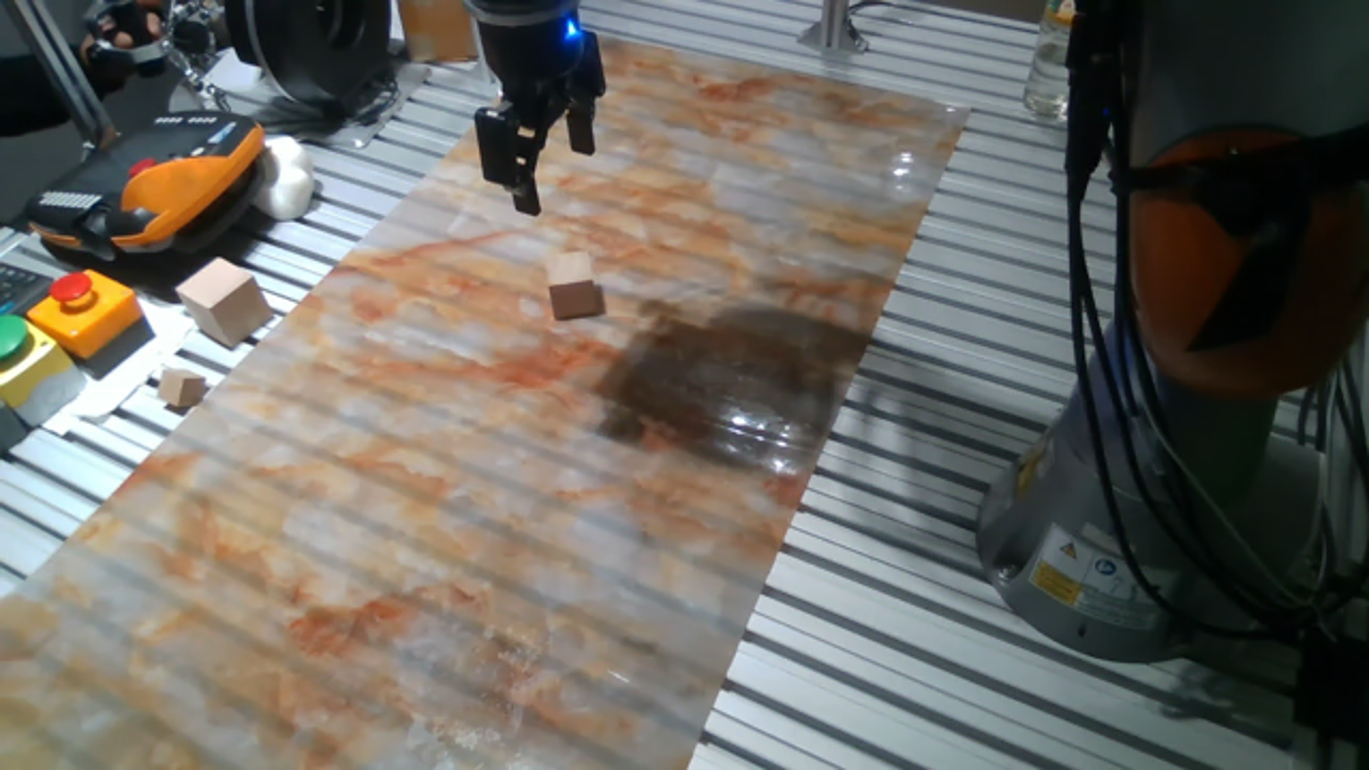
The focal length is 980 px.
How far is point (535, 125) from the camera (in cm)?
75.4
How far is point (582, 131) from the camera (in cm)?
84.0
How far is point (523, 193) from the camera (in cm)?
77.8
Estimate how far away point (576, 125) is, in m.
0.839
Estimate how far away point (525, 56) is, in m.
0.708
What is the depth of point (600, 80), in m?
0.821
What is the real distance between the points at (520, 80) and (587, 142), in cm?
13.1
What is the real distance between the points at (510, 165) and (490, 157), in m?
0.020
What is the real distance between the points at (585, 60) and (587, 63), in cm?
0.2
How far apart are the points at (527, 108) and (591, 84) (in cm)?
10.8
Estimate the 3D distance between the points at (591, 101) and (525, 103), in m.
0.097
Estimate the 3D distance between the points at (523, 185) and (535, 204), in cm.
2.3
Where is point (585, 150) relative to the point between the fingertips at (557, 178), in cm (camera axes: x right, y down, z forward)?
2.1, -2.9, 2.3
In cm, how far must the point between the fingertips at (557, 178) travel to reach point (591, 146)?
4.4
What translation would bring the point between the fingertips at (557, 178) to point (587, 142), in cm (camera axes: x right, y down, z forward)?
2.4, -3.4, 1.5
